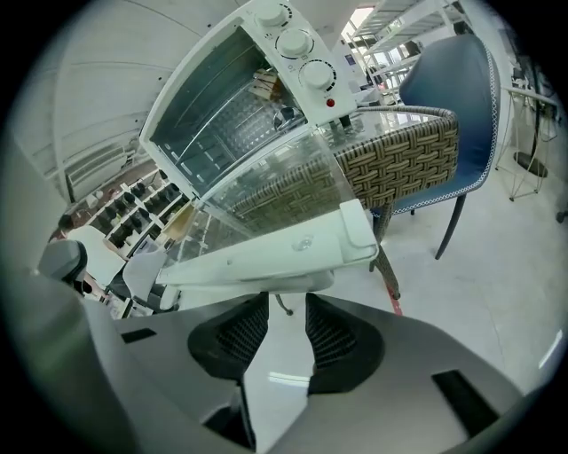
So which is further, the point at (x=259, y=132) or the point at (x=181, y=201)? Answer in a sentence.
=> It would be the point at (x=181, y=201).
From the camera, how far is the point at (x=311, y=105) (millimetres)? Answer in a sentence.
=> The point at (x=311, y=105) sits about 158mm away.
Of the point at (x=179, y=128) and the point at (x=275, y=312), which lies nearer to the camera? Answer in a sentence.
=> It's the point at (x=179, y=128).
